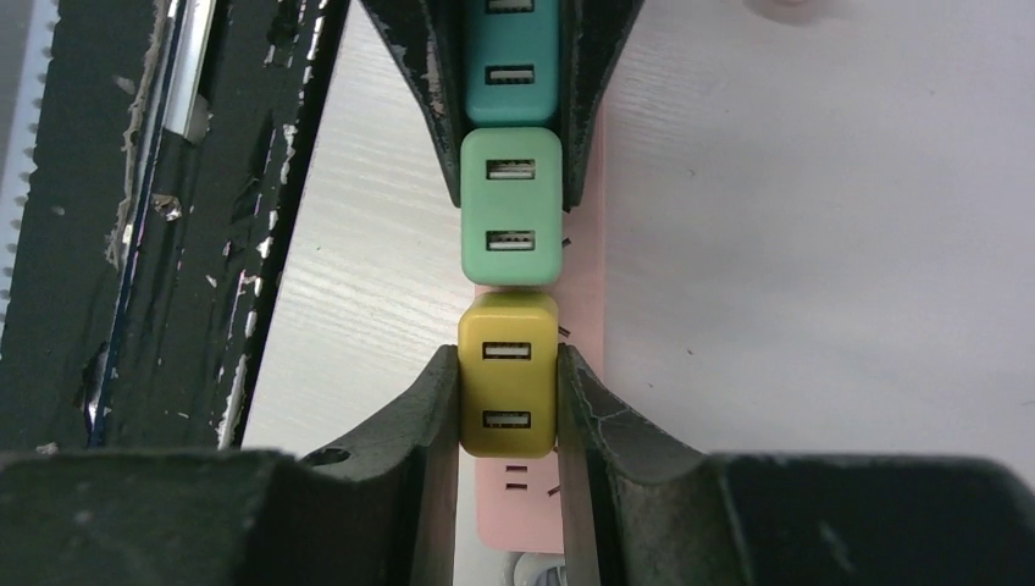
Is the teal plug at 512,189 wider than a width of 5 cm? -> No
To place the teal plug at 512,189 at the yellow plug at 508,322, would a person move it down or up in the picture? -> down
